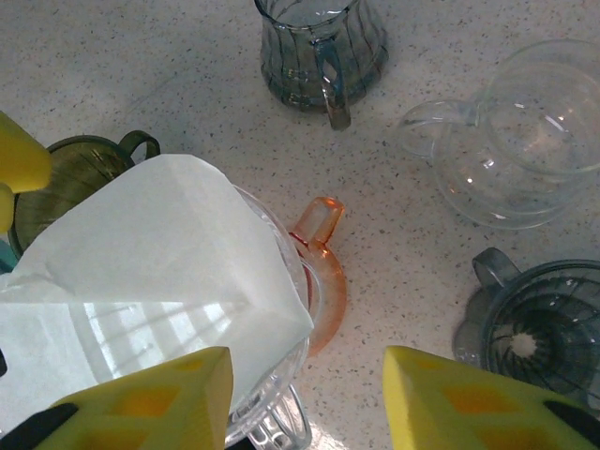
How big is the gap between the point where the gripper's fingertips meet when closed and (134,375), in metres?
0.040

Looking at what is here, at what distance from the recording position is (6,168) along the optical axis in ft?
0.475

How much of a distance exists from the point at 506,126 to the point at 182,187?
270 mm

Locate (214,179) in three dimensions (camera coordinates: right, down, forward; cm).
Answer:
(-3.1, -1.8, 13.2)

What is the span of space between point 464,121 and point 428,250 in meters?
0.104

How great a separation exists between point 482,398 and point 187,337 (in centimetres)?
10.0

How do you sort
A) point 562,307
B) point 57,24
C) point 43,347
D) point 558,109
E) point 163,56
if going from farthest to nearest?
point 57,24 > point 163,56 > point 558,109 > point 562,307 > point 43,347

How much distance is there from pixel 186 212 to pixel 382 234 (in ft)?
0.636

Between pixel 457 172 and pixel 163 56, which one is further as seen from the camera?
pixel 163 56

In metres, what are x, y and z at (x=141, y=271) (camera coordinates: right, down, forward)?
(-0.058, 0.015, 0.132)

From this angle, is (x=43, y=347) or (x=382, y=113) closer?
(x=43, y=347)

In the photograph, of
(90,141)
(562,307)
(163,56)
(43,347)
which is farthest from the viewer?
(163,56)

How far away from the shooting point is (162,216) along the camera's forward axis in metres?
0.131

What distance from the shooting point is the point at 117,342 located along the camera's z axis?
13.4cm

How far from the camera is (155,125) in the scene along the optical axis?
1.152 feet

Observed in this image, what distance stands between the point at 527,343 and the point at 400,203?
135mm

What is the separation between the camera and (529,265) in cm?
26.9

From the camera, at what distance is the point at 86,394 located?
0.067 metres

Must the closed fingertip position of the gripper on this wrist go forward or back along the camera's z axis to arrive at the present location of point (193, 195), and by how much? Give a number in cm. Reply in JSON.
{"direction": "forward", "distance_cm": 3.8}

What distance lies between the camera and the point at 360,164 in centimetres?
30.7

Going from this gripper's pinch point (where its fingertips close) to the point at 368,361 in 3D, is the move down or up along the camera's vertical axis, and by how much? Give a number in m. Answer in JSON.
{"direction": "down", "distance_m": 0.066}

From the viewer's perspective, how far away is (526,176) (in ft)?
0.923

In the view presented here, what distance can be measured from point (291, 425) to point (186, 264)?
0.199 m

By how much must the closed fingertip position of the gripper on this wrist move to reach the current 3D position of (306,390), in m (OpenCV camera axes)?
(0.002, 0.090, 0.188)

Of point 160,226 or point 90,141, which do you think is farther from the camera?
point 90,141

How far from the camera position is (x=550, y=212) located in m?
0.273

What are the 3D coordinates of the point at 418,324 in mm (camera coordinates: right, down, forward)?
(88, 72, 276)
